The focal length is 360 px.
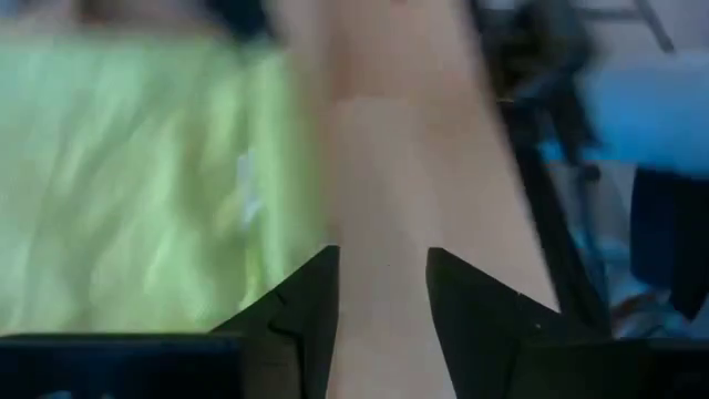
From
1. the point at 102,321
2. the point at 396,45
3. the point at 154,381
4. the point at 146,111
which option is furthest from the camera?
the point at 396,45

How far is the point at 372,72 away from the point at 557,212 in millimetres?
125

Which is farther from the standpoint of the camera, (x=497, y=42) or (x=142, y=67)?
(x=497, y=42)

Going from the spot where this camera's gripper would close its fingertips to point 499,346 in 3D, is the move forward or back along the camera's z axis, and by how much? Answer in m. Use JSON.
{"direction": "back", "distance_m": 0.044}

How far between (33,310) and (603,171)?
0.279m

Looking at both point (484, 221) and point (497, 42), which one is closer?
point (484, 221)

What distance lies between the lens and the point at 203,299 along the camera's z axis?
0.484 ft

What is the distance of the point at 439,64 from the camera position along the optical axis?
20.9 centimetres

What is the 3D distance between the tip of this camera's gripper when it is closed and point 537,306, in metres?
0.047

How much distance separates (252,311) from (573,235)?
179mm

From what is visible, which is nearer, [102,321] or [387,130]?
[102,321]

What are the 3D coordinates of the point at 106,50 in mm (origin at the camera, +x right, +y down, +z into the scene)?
(-125, -76, 177)

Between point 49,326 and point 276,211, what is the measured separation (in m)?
0.096

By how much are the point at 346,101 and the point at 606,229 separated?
156 millimetres

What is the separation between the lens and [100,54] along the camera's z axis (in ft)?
0.577

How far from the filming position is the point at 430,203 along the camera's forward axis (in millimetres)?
179

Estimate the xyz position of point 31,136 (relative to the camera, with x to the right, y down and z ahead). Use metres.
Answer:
(-0.145, -0.029, 0.158)

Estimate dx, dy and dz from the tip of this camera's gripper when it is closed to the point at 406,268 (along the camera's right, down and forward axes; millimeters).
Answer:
(12, 11, 57)

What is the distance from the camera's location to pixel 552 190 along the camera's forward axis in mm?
193

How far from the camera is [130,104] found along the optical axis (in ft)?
0.558

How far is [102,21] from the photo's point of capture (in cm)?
18.2

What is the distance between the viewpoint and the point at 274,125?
179 mm

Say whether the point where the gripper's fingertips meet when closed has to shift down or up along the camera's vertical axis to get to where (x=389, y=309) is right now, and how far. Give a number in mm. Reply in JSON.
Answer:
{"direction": "down", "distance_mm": 28}

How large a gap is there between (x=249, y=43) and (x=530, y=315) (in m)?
0.188

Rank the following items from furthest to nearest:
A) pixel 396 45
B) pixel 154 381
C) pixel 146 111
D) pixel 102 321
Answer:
pixel 396 45 → pixel 146 111 → pixel 102 321 → pixel 154 381

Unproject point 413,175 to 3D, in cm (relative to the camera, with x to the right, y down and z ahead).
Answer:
(2.9, -1.4, 18.3)

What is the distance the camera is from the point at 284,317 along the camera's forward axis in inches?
2.52
